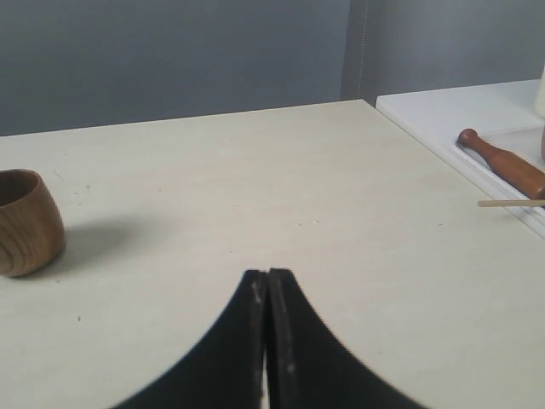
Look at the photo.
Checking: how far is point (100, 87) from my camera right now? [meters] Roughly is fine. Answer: The depth is 0.84 m.
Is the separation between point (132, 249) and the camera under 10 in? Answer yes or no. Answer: No.
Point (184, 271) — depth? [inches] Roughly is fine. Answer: 15 in.
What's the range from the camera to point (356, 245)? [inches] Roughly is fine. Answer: Somewhere near 16 in.
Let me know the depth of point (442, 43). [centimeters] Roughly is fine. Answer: Its depth is about 106 cm.
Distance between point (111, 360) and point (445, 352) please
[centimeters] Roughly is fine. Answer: It's about 24 cm.
